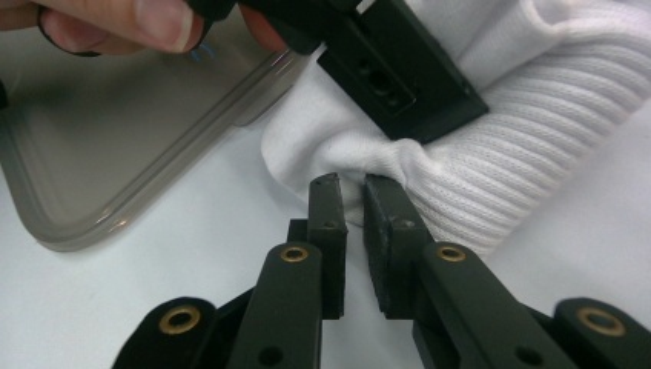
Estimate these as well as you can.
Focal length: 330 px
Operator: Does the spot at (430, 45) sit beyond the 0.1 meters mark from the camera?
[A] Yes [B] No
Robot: B
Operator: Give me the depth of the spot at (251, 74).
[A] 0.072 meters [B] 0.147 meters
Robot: B
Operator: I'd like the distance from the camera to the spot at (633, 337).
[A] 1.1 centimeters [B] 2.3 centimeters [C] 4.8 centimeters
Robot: C
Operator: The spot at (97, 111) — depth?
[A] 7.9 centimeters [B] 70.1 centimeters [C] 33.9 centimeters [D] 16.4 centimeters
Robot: D
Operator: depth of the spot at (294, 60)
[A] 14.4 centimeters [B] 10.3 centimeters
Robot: A
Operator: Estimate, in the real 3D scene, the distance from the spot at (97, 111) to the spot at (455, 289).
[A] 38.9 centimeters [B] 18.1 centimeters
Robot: B
